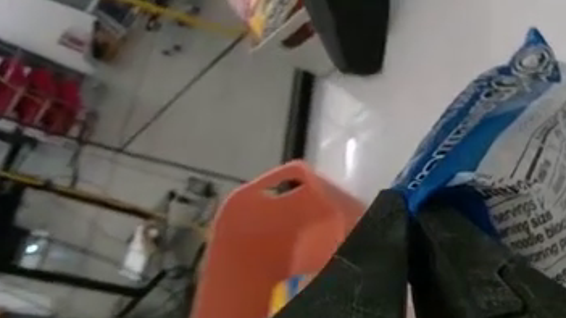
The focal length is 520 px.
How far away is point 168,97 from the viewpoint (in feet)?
14.624

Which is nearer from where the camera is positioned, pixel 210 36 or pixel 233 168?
pixel 233 168

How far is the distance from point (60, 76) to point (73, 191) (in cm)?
264.9

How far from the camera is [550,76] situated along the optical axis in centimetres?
11.2

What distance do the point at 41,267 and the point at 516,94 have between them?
317.6 cm

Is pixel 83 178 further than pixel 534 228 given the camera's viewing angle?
Yes

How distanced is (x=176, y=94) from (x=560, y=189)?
430.1 centimetres

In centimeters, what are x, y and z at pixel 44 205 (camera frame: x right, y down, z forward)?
(-128.4, 24.8, 311.6)

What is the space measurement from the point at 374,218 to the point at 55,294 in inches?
125.25

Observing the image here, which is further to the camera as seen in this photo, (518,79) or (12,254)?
(12,254)

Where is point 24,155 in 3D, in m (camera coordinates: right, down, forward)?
(-1.222, -0.023, 2.735)

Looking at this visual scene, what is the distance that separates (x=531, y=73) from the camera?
0.368 ft

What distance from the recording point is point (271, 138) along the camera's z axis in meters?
2.585

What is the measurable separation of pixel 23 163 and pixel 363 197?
2676 mm

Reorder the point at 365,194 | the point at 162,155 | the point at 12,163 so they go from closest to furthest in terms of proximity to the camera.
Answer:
1. the point at 365,194
2. the point at 12,163
3. the point at 162,155

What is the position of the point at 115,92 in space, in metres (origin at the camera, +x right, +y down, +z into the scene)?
(-1.711, -0.700, 5.737)

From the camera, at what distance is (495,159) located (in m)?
0.097

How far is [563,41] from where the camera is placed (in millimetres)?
295

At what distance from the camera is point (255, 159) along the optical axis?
265.9cm

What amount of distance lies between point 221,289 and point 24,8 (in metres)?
5.266

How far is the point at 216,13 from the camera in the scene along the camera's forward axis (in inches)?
164.80

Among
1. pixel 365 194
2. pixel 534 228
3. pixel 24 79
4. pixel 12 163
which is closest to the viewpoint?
pixel 534 228

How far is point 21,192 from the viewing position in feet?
9.103
